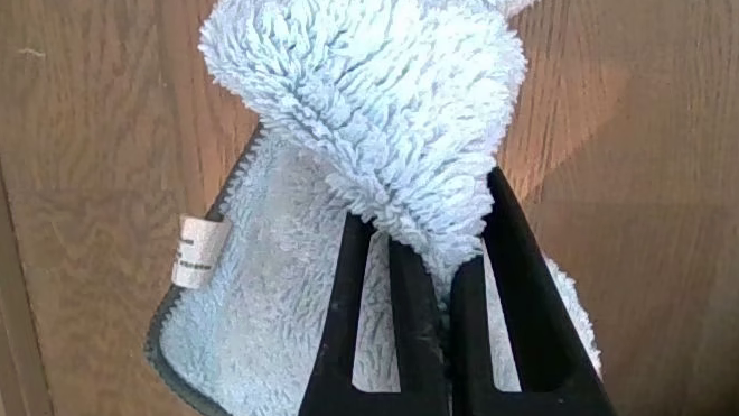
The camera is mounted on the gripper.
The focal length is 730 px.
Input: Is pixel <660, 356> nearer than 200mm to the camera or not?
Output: No.
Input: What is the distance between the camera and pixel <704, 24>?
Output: About 441mm.
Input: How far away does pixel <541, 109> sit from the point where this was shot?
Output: About 465mm.
